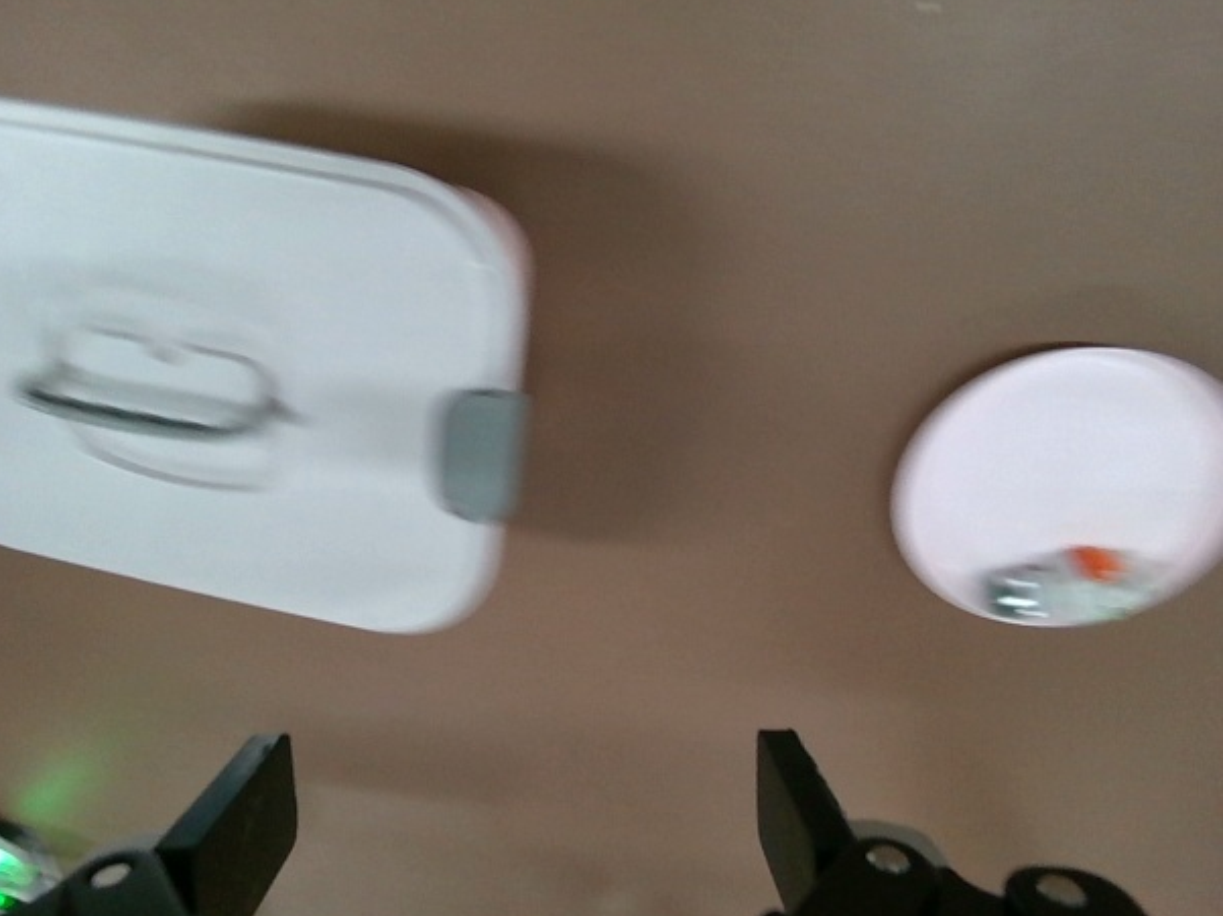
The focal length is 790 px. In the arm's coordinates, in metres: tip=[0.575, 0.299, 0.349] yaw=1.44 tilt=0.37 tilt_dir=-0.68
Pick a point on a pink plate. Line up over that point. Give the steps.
Pink plate: at (1059, 486)
Spot straight below the gripper: (668, 320)
Error right in the picture: about 0.243 m
Error up in the picture: about -0.092 m
Picture right, in the arm's axes = (cos(yaw), sin(yaw)) = (cos(1.44), sin(1.44)) = (0.130, 0.991)
Picture up, in the arm's axes = (-sin(yaw), cos(yaw)) = (-0.991, 0.130)
Move = error right * picture right + error up * picture up = 0.243 * (0.130, 0.991) + (-0.092) * (-0.991, 0.130) = (0.123, 0.229) m
Target = tip + move = (0.575, 0.299) + (0.123, 0.229) = (0.698, 0.528) m
Length of the move = sqrt(0.123^2 + 0.229^2) = 0.260 m
Lined up to begin with (within 0.02 m)? 0.260 >= 0.02, so no
